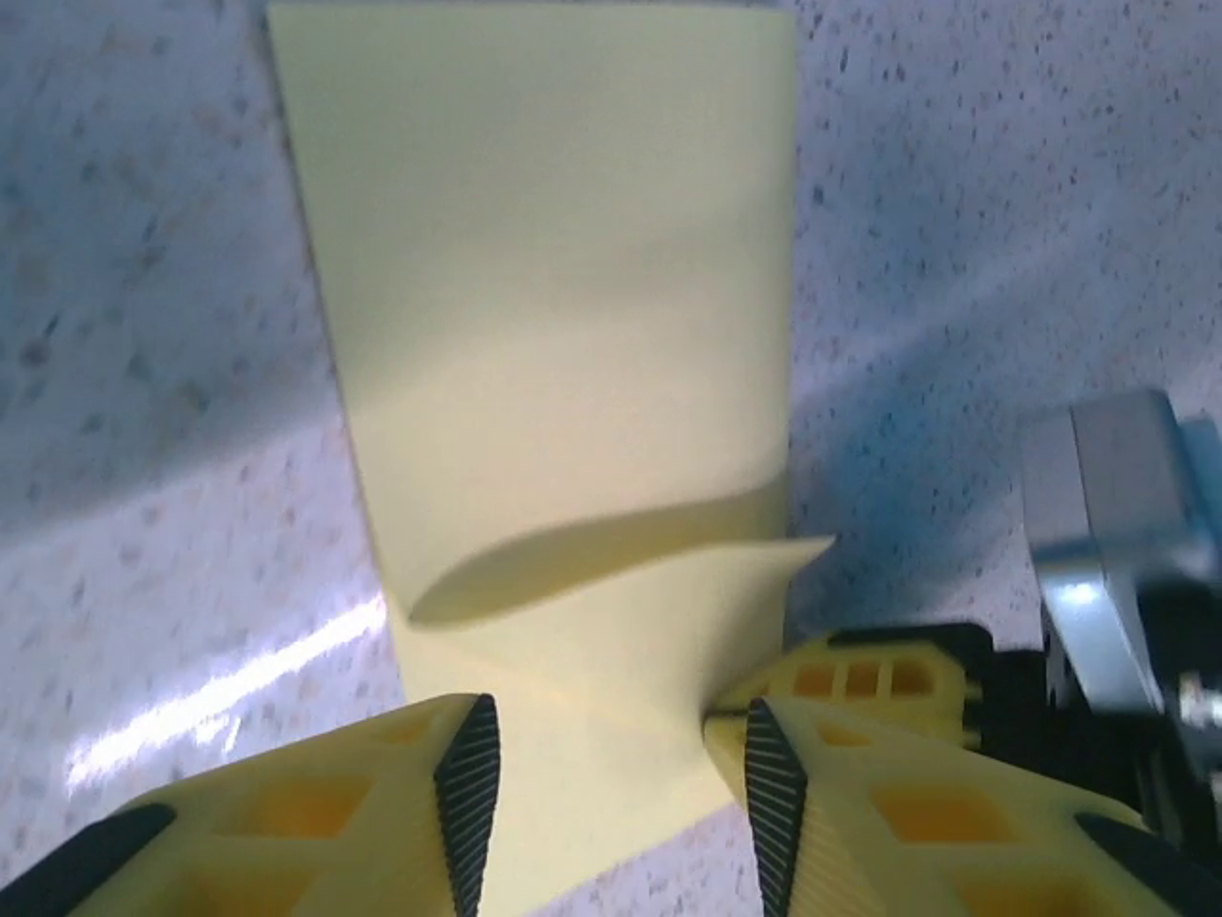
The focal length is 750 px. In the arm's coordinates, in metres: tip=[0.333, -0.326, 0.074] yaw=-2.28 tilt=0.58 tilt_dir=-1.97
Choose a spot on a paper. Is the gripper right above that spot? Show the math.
Paper: pixel (545, 190)
Where the gripper would land: (450, 551)
Gap right in the image ≈ 0.022 m
Gap up in the image ≈ 0.066 m
Image right, in the arm's axes = (cos(yaw), sin(yaw)) = (cos(-2.28), sin(-2.28)) = (-0.651, -0.759)
Image up, in the arm's axes = (-sin(yaw), cos(yaw)) = (0.759, -0.651)
Move = gap right × image right + gap up × image up = 0.022 × (-0.651, -0.759) + 0.066 × (0.759, -0.651) = (0.036, -0.060) m
Target = tip + move = (0.333, -0.326) + (0.036, -0.060) = (0.369, -0.386) m
Distance to move = √(0.036² + (-0.060)²) = 0.070 m
Lined up (within 0.02 m)? 0.070 ≥ 0.02, so no
